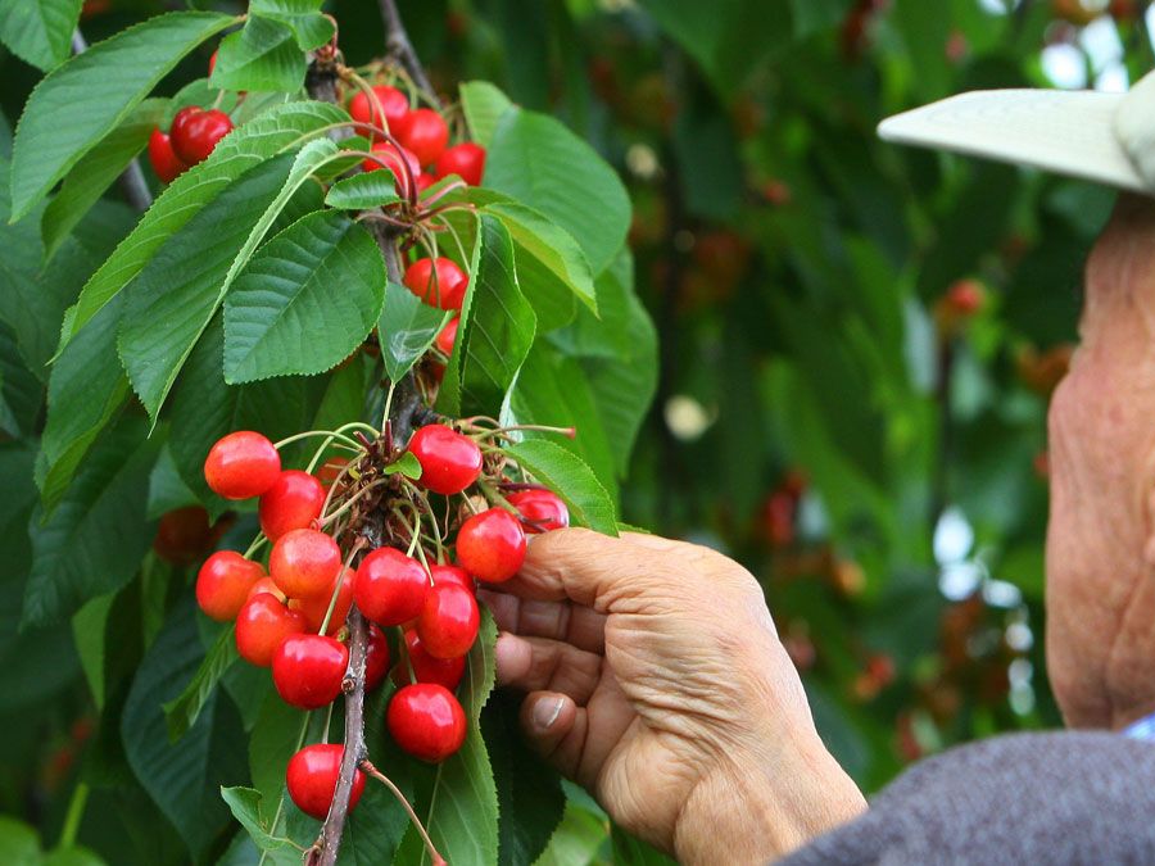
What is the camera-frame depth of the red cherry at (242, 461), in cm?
153.6
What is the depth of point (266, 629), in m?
1.538
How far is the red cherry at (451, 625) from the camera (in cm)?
153.3
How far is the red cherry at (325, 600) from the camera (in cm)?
154.3
